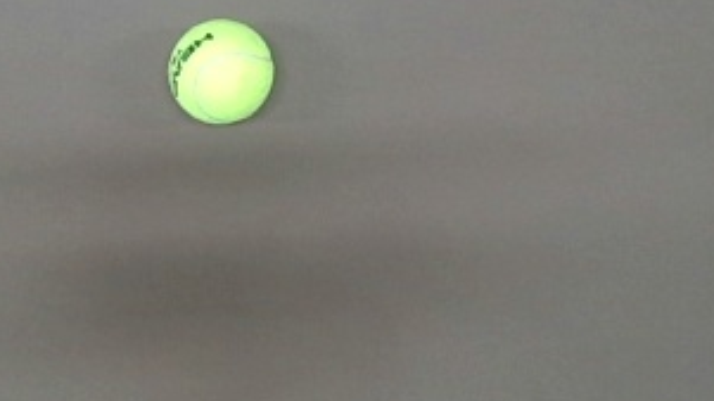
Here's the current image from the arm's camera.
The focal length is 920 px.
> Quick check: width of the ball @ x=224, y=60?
6.4 centimetres.
